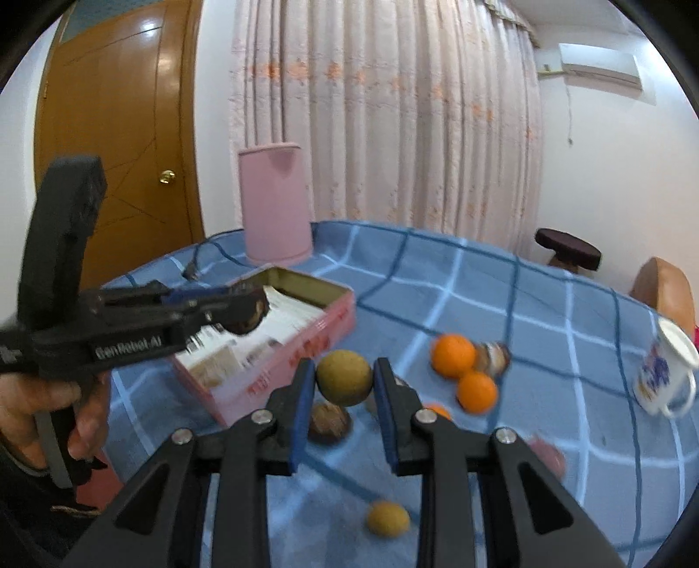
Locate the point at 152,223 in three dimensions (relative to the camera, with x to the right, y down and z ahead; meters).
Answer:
(-0.823, -0.332, 0.920)

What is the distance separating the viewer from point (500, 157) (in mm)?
1560

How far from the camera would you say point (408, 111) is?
1105 millimetres

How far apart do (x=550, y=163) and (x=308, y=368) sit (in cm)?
278.0

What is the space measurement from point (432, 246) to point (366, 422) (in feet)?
1.128

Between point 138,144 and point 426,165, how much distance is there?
143.5 cm

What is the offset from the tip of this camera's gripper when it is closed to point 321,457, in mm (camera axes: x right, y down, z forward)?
(-16, 84, 49)

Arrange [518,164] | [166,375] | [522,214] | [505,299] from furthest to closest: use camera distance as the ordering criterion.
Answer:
[522,214], [518,164], [505,299], [166,375]

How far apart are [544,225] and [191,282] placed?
8.986 ft

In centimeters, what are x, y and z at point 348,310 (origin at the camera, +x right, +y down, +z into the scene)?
(0.8, 1.3, 30.8)

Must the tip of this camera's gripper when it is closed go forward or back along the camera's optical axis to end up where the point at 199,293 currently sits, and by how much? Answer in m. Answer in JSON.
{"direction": "forward", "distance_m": 0.049}

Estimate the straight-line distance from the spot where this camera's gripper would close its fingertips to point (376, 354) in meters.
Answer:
0.160

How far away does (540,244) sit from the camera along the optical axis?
62.88 inches

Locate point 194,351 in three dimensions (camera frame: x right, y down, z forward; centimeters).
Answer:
(-17.3, 6.2, 27.8)

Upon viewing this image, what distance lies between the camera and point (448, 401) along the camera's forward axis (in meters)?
0.222

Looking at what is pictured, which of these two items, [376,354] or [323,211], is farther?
[323,211]

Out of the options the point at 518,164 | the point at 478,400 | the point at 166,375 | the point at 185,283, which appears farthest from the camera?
the point at 518,164

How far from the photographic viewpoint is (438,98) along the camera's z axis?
1059 mm

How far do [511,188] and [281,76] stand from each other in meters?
1.851

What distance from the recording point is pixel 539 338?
0.942 ft

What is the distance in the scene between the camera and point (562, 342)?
0.272m

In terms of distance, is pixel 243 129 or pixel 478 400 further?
pixel 243 129

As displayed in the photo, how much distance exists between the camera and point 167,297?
0.162 meters

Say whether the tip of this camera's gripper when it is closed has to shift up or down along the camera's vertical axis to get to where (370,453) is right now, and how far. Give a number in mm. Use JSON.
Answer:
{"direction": "down", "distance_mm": 83}

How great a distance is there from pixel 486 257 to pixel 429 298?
139mm

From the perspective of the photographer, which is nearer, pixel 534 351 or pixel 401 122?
pixel 534 351

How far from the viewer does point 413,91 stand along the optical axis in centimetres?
105.3
